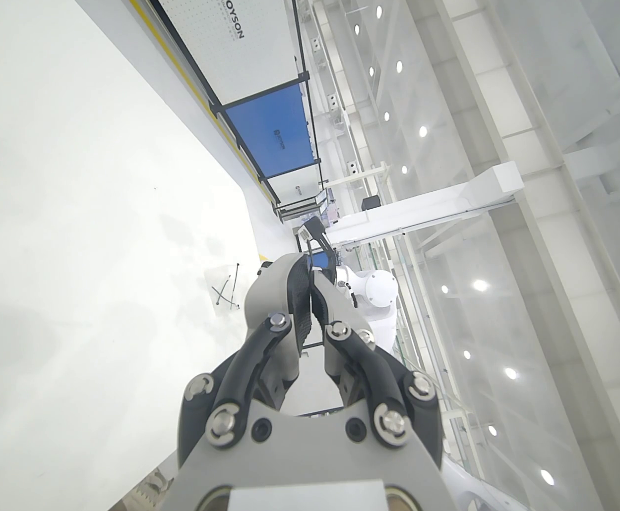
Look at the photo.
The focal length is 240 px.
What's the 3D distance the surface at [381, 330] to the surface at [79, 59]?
Looks like 611 millimetres.

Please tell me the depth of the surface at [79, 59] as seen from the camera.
Roughly 283 millimetres.

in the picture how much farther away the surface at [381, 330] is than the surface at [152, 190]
Roughly 94 millimetres.

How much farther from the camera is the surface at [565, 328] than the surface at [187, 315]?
Roughly 2186 millimetres.

